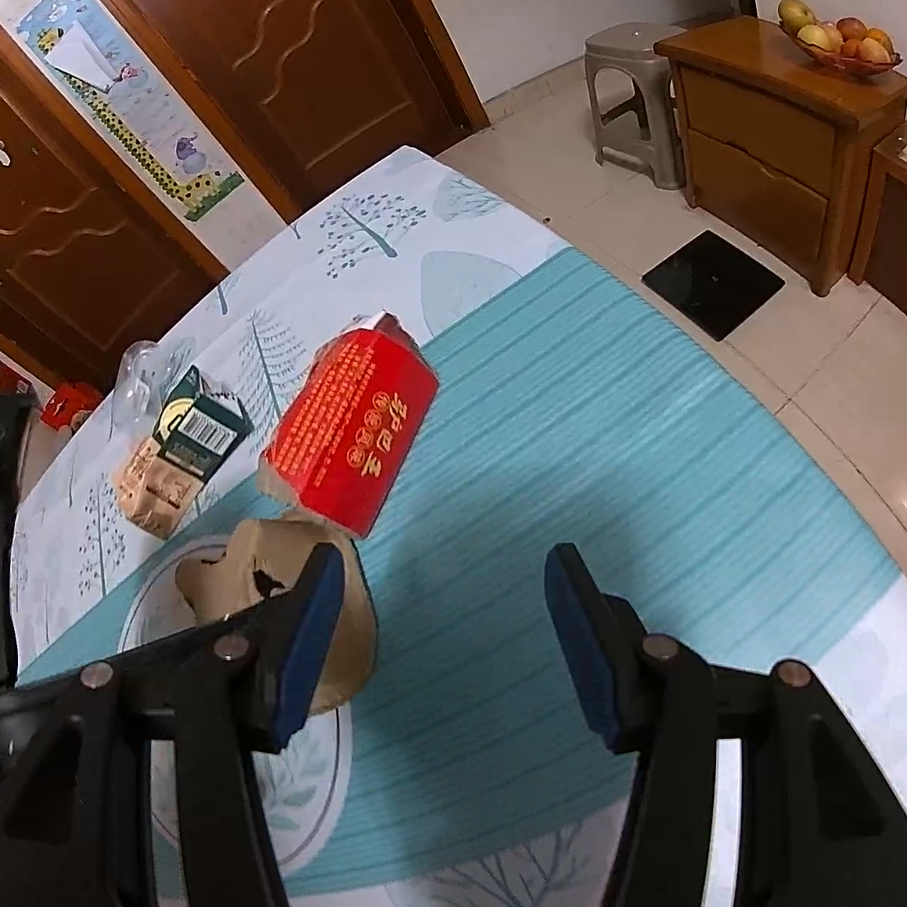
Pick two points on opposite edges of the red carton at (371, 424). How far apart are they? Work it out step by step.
Actual size ≈ 5.6 cm
Edges: (301, 391), (411, 443)
Apparent size = √((411 − 301)² + (443 − 391)²) = 122 px
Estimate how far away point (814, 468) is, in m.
0.146
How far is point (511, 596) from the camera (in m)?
0.177
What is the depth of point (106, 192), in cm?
133.6
